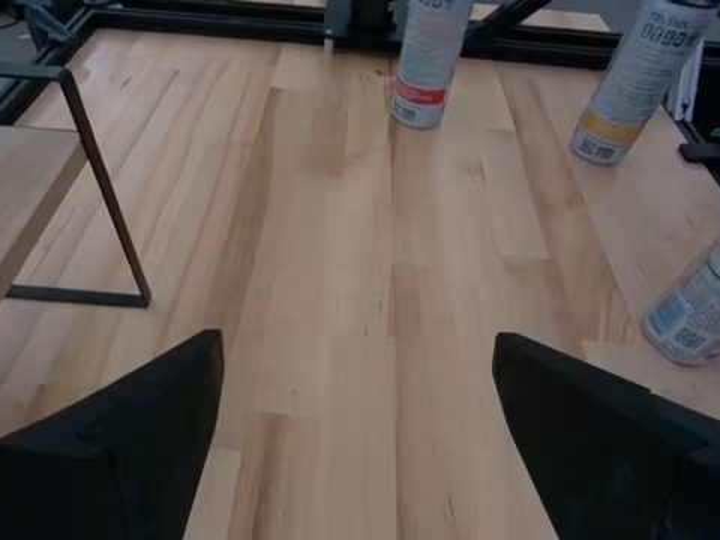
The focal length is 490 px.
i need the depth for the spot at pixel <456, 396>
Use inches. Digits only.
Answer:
13.0
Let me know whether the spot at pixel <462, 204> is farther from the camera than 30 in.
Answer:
no
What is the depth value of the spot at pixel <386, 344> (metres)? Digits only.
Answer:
0.350
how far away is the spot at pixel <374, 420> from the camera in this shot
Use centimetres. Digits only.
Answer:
31.2
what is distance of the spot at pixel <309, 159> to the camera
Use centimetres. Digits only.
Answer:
48.0
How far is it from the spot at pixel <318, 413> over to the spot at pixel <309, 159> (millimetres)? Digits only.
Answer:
264
